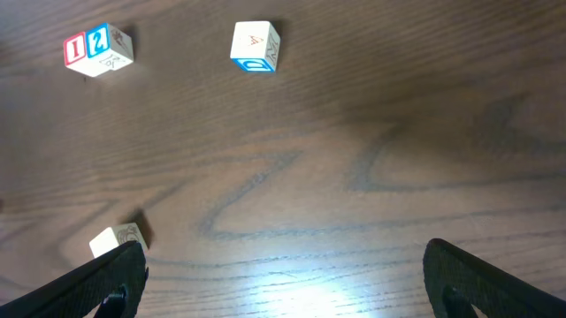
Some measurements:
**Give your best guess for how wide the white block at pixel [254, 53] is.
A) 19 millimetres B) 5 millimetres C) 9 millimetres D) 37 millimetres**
D

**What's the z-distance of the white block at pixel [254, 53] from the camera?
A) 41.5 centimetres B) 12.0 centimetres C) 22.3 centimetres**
C

